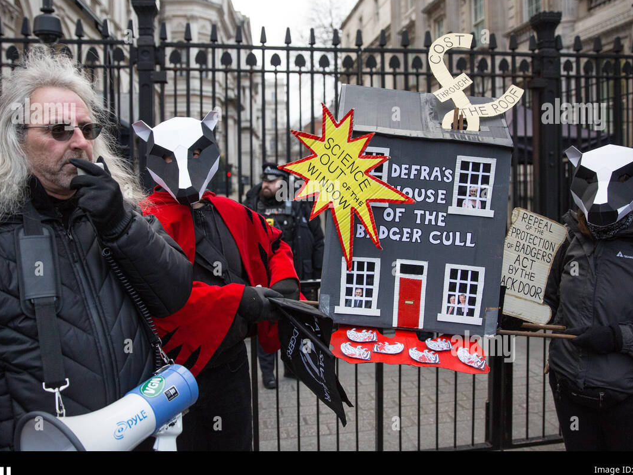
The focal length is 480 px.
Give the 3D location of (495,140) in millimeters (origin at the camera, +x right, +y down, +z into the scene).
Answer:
(697, -378, 1880)

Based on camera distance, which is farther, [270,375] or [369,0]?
[369,0]

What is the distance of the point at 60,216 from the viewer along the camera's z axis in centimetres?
161

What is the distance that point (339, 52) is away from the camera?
190 inches

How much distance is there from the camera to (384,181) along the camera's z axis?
1.92 m

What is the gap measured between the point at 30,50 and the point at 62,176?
0.62 metres

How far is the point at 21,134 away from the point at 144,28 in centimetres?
341

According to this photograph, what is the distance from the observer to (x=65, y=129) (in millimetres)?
1603

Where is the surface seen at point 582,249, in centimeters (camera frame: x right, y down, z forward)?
(130, 6, 239)

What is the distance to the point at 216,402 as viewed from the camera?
2270mm

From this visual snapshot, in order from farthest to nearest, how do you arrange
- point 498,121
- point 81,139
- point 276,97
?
point 276,97
point 498,121
point 81,139

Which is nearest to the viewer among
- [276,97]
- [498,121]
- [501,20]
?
[498,121]

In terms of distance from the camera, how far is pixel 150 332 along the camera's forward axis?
169 cm

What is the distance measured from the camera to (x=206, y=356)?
6.80 feet

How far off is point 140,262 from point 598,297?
2.05m

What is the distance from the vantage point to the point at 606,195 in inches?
86.3

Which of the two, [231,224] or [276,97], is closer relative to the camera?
[231,224]

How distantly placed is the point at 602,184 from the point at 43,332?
2312mm

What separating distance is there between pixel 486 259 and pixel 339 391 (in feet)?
2.66

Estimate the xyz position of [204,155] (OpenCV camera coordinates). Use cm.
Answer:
(-51, -37, 217)

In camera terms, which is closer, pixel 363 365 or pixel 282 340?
pixel 282 340

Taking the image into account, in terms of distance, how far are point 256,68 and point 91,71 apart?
1.64m

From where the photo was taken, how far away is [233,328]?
2.08 m
